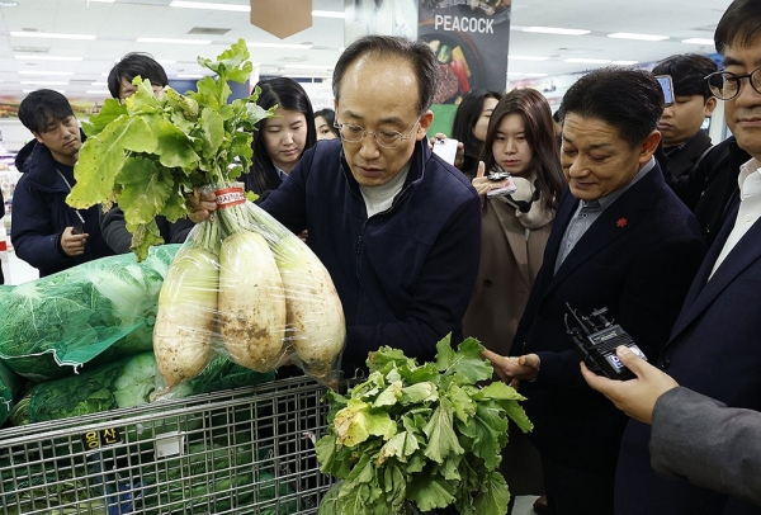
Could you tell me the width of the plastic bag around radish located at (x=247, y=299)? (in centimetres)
Around 31 centimetres, I'd say.

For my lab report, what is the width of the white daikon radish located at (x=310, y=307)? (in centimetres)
Probably around 9 centimetres.

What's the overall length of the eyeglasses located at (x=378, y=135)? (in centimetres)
About 15 centimetres, I think.

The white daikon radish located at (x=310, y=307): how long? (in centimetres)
Estimated 25 centimetres.

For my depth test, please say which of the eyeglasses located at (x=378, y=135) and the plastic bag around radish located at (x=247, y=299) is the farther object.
The eyeglasses is the farther one.

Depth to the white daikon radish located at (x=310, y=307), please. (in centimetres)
Looks like 148 centimetres.

